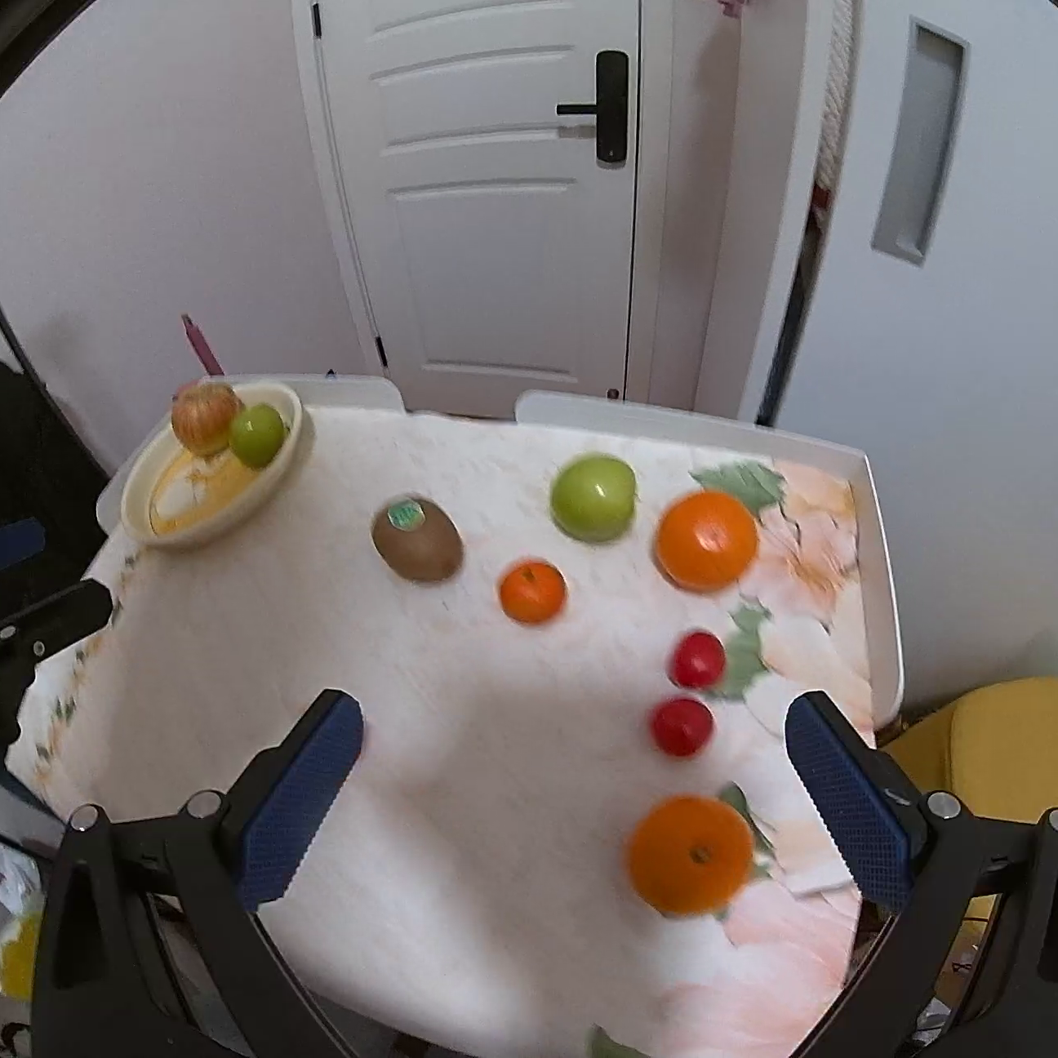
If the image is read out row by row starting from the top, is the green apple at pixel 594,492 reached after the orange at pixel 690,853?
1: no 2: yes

1

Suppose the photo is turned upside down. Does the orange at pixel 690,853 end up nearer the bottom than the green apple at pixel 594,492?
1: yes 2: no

2

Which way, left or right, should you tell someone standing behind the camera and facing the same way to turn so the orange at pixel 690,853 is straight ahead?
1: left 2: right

2

